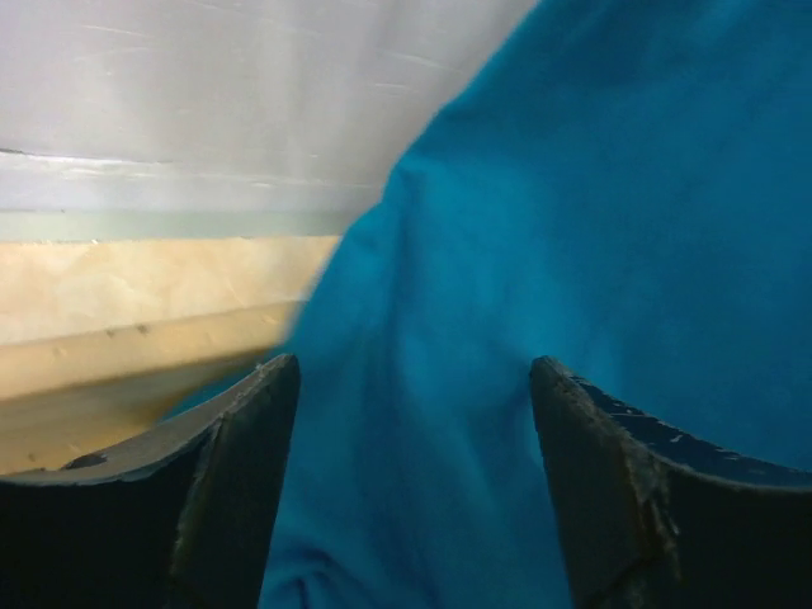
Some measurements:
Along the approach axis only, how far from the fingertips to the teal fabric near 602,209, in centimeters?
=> about 4.3 cm
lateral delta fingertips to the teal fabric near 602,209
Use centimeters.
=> 5.9 cm to the right
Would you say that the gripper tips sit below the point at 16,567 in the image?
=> no
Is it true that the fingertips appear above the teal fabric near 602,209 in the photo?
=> no
